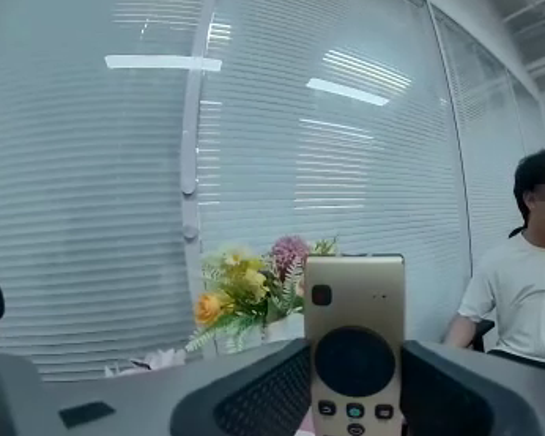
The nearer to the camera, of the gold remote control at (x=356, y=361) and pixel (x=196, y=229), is the gold remote control at (x=356, y=361).
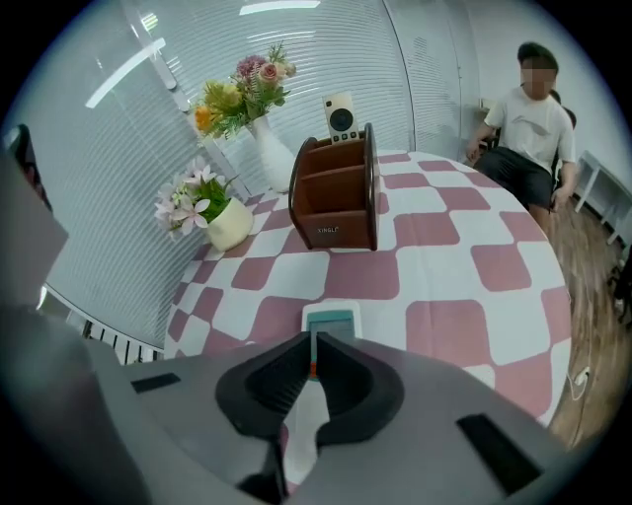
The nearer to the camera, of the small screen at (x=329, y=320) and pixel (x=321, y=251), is the small screen at (x=329, y=320).
